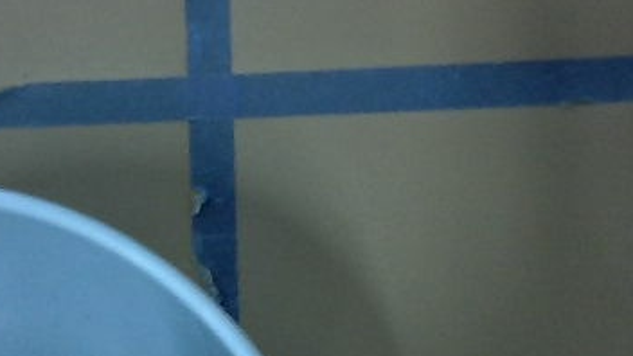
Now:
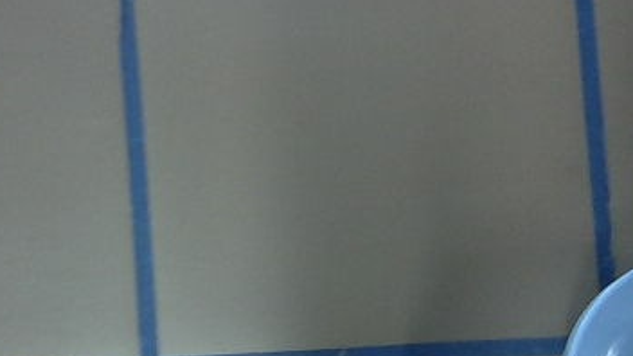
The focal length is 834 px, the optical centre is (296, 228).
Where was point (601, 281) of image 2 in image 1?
out of view
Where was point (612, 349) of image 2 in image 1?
out of view
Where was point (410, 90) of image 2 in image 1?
out of view
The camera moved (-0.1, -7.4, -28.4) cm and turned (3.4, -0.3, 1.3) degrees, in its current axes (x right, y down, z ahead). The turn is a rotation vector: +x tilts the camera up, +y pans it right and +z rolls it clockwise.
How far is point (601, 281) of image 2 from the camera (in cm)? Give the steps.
Match in image 1: out of view, so can't triangulate
Depth by eye ≈ 46.0 cm
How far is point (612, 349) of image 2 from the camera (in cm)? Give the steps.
Match in image 1: out of view, so can't triangulate
Depth by eye ≈ 45.5 cm
